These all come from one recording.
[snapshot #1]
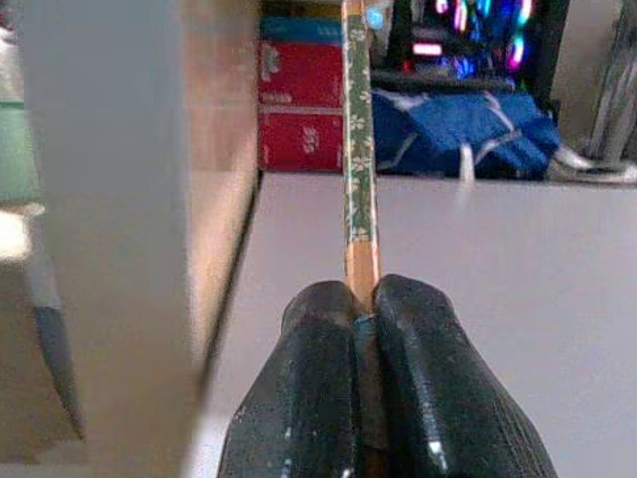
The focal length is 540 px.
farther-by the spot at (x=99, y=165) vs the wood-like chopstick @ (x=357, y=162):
8.3in
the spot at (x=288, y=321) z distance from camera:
3.5in
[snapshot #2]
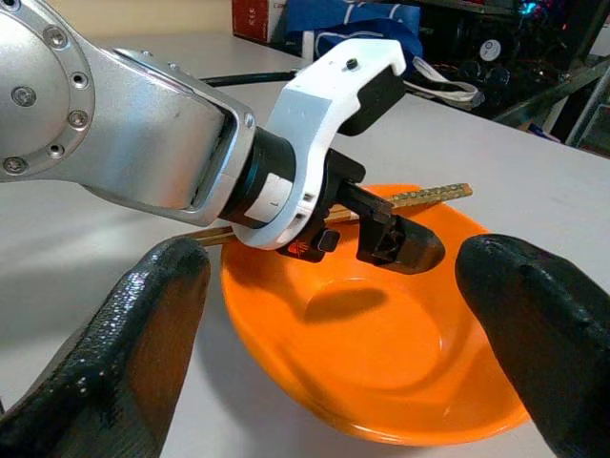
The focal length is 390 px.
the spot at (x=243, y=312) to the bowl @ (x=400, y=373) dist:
3.9in
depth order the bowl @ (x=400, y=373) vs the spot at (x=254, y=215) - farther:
the bowl @ (x=400, y=373)
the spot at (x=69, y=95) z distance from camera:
4.5in
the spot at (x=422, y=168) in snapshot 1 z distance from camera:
34.9in
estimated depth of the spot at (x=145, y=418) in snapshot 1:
15.9in
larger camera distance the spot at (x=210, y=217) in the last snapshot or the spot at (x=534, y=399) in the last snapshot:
the spot at (x=210, y=217) in the last snapshot
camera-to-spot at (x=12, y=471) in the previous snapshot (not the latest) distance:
17.1in
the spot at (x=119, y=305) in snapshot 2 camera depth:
2.6in
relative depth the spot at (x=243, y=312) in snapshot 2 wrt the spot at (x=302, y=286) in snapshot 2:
-2.7in
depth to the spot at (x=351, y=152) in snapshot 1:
4.7in
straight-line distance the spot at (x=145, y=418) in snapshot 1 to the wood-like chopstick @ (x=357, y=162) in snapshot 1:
14.1in
